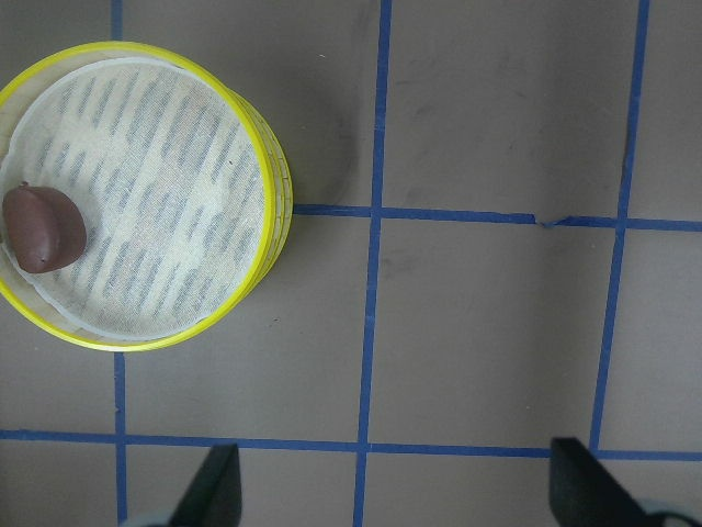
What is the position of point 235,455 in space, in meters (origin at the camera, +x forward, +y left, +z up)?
(0.142, 0.033, -0.053)

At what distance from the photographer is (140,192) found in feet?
1.29

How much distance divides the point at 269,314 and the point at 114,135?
0.21 meters

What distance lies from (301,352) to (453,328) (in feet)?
0.49

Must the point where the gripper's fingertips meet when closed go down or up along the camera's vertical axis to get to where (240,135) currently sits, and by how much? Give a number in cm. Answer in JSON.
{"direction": "up", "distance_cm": 15.5}

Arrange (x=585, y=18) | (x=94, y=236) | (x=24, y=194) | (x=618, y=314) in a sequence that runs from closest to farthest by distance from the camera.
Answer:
1. (x=24, y=194)
2. (x=94, y=236)
3. (x=585, y=18)
4. (x=618, y=314)

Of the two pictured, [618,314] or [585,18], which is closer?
[585,18]

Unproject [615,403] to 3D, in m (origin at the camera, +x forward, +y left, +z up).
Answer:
(0.508, -0.264, -0.138)

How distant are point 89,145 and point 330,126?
200 millimetres

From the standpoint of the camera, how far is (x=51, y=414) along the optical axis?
0.50 meters

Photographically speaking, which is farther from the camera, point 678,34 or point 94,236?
point 678,34

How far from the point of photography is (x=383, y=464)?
20.32 inches

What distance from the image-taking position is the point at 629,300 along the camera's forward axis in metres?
0.49

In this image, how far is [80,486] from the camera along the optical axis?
51.4cm

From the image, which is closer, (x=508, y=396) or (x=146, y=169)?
(x=146, y=169)

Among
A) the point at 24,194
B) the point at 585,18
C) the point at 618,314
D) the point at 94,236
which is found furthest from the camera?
the point at 618,314

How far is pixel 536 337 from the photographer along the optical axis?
1.633ft

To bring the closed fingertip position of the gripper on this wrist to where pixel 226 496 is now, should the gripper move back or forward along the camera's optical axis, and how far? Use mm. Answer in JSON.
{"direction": "back", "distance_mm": 29}

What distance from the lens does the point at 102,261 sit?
1.309 ft

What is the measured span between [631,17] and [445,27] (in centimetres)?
16.7

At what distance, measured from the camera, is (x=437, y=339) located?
49.7 centimetres

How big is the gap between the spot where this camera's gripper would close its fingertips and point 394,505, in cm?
41.0

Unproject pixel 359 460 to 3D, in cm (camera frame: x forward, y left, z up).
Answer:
(51.5, -0.7, -19.7)

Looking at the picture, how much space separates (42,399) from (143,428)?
0.336 ft

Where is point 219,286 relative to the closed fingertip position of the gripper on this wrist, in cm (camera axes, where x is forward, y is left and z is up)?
(23.6, 11.5, 4.2)

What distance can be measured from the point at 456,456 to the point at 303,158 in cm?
33.2

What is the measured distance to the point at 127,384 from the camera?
1.639 feet
